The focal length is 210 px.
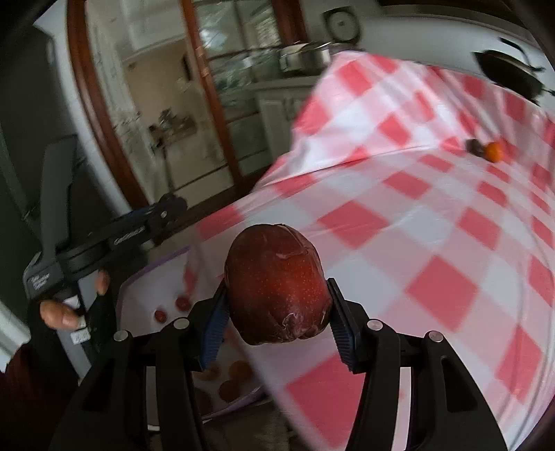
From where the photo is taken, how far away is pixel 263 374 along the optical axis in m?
0.120

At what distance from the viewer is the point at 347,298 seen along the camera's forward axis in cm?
15.1

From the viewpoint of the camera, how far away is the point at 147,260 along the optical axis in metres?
1.319

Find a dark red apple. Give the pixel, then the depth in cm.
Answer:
(278, 281), 9.0 cm

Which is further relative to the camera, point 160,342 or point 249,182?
point 249,182

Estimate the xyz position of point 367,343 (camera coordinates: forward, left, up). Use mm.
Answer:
(69, -34, -43)

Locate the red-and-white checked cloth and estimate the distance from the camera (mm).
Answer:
(434, 215), 192 mm

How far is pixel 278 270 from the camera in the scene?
0.092 m

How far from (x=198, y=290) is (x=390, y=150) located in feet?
1.153

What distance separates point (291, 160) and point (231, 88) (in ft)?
4.482

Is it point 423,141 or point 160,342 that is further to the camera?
point 423,141

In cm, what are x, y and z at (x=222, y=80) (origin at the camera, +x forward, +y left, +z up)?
(118.3, 38.9, 104.0)

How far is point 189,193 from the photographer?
6.314 ft

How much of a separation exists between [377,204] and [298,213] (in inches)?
3.64

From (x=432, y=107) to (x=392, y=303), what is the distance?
0.394m

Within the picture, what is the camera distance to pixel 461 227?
17.0 cm

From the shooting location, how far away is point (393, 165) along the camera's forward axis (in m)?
0.282

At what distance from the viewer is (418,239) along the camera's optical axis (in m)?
0.175

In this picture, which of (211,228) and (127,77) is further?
(127,77)
